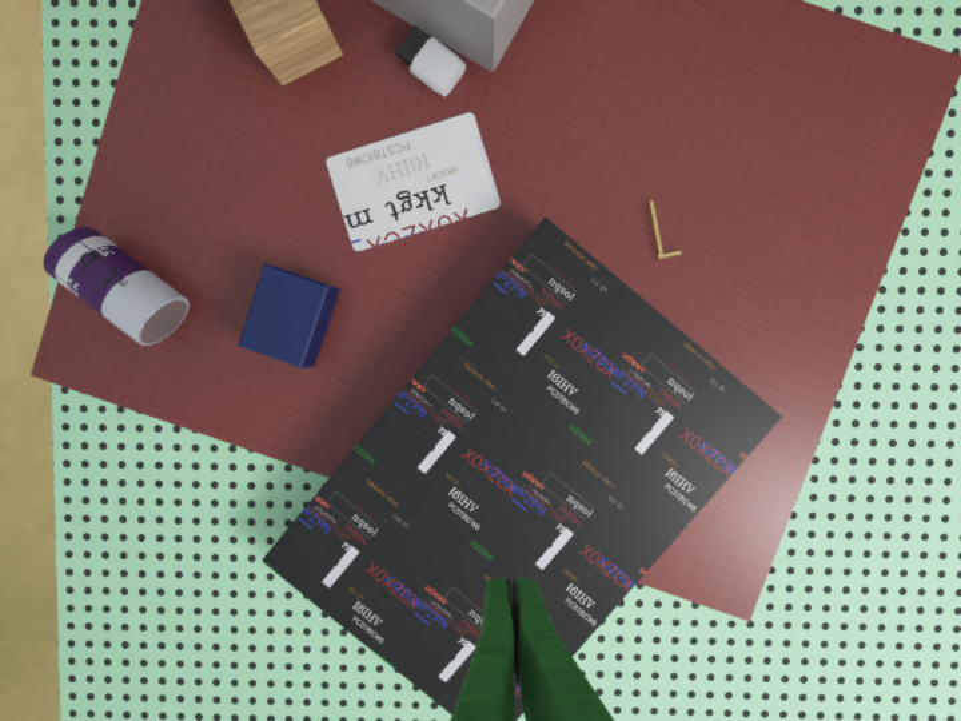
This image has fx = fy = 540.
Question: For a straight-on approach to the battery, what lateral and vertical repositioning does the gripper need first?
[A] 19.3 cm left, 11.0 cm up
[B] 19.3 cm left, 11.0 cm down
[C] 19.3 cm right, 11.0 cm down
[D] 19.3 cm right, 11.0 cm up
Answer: [A]

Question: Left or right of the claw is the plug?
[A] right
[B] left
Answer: [B]

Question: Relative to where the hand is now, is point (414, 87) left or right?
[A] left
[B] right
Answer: [A]

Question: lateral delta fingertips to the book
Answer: 1.4 cm right

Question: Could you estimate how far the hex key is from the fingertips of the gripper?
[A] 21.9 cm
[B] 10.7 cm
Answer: [A]

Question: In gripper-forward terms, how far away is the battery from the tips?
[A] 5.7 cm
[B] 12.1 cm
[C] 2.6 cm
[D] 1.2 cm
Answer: [B]

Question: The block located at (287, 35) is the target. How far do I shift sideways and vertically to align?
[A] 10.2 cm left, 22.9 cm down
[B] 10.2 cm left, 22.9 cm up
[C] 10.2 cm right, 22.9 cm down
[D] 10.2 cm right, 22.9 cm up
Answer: [B]

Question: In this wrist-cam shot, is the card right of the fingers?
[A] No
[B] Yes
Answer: [A]

